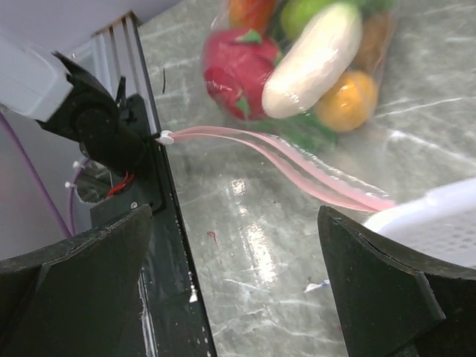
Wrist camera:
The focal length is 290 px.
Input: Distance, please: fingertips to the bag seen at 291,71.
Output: The distance from the fingertips to the bag seen at 291,71 is 0.167 m.
